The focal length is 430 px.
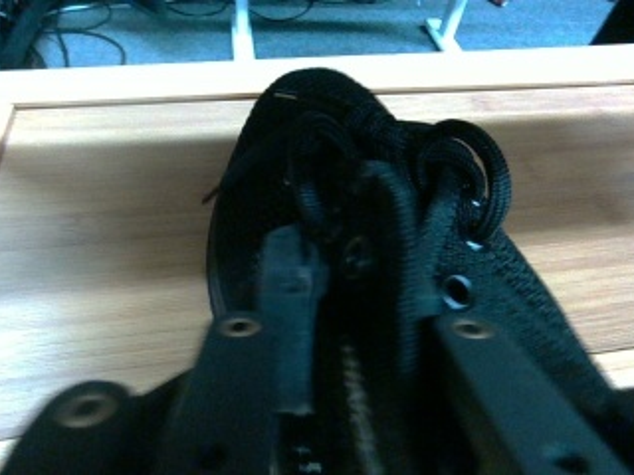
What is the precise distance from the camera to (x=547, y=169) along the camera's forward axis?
266mm

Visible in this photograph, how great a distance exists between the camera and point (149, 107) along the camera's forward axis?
257 millimetres

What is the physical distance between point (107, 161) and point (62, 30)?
5.087 feet

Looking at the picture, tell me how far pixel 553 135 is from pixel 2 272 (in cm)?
32.0

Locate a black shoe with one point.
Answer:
[363, 189]

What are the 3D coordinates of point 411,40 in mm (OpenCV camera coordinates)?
(339, -716, 1583)

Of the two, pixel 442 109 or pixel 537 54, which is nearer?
pixel 442 109

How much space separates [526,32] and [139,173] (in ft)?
6.163

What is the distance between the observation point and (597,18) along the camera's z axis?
1825 mm

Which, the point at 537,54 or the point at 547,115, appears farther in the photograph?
the point at 537,54

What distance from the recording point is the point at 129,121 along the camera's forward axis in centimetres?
24.8

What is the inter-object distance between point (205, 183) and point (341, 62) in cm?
15.0

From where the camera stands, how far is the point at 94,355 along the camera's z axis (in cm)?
16.7

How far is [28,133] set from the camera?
232 millimetres

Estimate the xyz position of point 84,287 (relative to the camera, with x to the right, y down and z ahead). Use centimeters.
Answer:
(-10.3, 2.2, 18.3)

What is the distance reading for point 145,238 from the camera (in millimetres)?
202

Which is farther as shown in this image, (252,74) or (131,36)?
(131,36)

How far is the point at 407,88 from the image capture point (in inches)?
11.72
